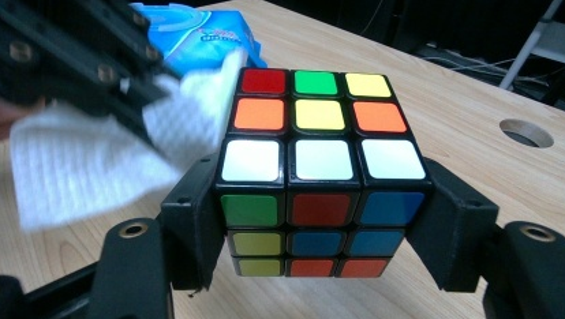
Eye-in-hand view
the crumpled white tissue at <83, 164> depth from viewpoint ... 11.8 centimeters
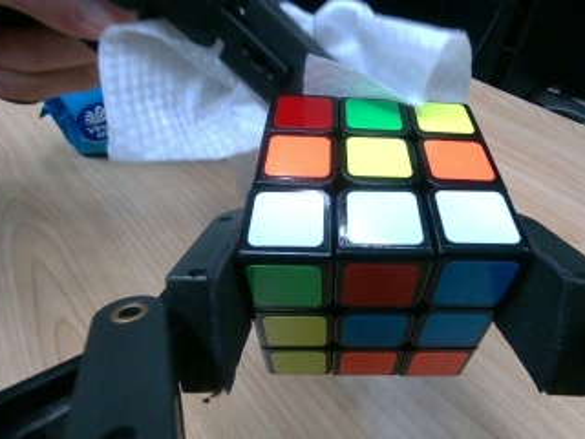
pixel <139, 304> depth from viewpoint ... 7.0 centimeters
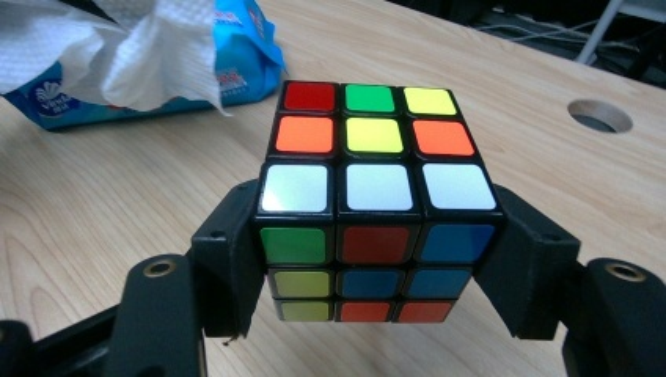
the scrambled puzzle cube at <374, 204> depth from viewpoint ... 6.7 centimeters
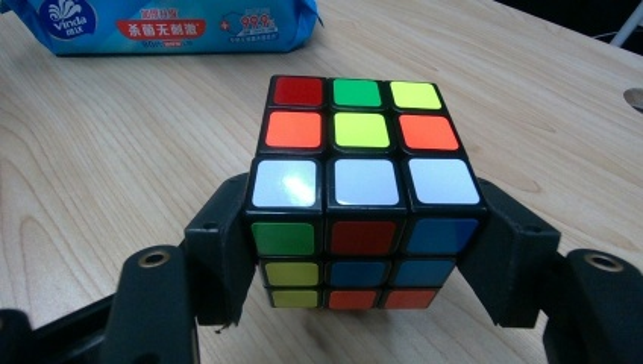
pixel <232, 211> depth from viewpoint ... 7.2 centimeters
